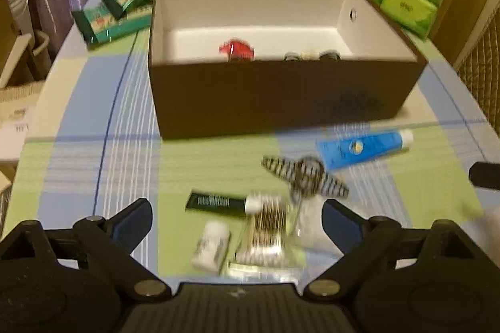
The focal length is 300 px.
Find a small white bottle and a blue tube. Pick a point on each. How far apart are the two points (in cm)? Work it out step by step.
Small white bottle: at (211, 245), depth ~ 25.8 cm
Blue tube: at (363, 145), depth ~ 36.8 cm
Difference across the image ~ 20.7 cm
Depth difference = 36.8 - 25.8 = 11.0 cm
Distance = sqrt(difference across the image**2 + depth difference**2) = sqrt(20.7**2 + 11.0**2) = 23.4 cm
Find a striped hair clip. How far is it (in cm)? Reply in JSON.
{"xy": [303, 174], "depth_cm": 30.5}
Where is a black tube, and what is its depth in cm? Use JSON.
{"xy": [219, 201], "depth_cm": 29.7}
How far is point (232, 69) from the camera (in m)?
0.288
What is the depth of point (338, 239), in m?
0.116
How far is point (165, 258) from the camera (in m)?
0.270
